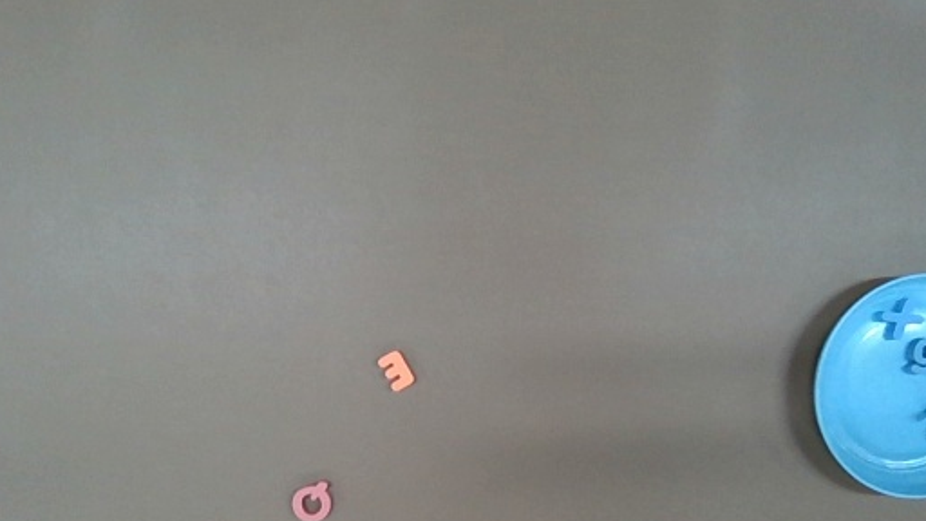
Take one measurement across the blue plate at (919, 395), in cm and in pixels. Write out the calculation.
Real span ≈ 19.6 cm
Edge pixels: (919, 275), (919, 496)
Span in pixels = 496 - 275 = 221 px
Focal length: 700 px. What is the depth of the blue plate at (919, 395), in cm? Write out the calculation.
Depth = focal length * real span / span in pixels = 700 * 19.6 / 221 = 62.1 cm
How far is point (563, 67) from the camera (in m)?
0.590
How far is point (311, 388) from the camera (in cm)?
60.4
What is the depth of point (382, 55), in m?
0.582
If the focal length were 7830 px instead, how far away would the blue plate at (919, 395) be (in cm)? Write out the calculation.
Depth = focal length * real span / span in pixels = 7830 * 19.6 / 221 = 694.4 cm
